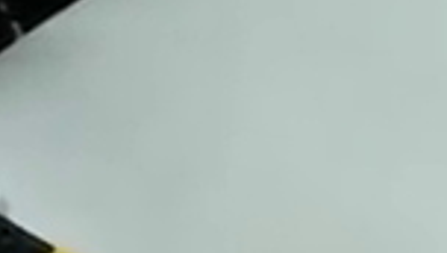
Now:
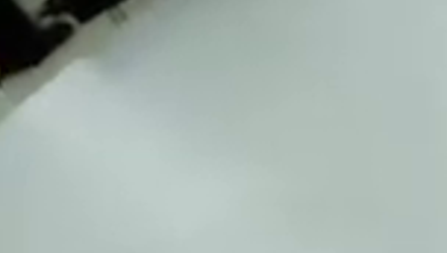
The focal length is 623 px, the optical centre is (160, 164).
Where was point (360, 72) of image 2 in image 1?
[117, 137]
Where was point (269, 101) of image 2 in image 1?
[43, 161]
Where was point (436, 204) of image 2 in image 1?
[137, 250]
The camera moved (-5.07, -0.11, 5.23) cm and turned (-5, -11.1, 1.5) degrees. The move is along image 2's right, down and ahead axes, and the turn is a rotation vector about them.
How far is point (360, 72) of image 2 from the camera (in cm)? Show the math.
Same point in image 1: (117, 137)
Lens distortion: too large to triangulate
Depth: about 27.2 cm
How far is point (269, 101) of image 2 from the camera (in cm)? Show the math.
Same point in image 1: (43, 161)
Lens distortion: small
With the camera's turn undone = (43, 161) rotated by (5, 11.1, -1.5) degrees = (164, 108)
Disparity in x = 164 - 269 = -105 px
Pixels from centre = 164 - 160 = 4 px
Depth = (focal length * move right - pixels from centre * move ahead) / disparity = (623 * (-5.07) - 4 * 5.23) / (-105) = (-3158.61 - 20.92) / (-105) = -3179.53 / (-105) = 30.3 cm
